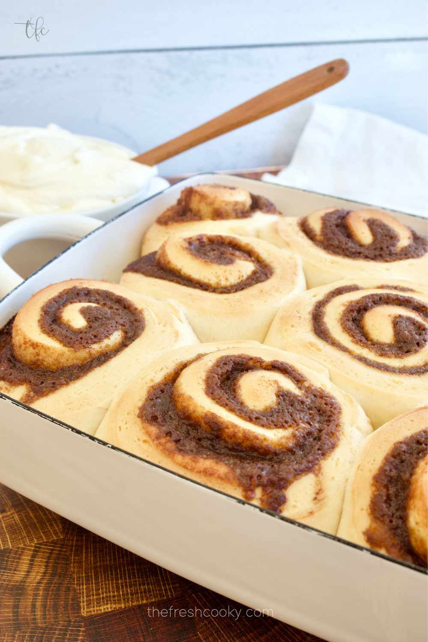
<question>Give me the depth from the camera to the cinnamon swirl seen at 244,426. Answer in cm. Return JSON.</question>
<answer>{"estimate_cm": 25.7}</answer>
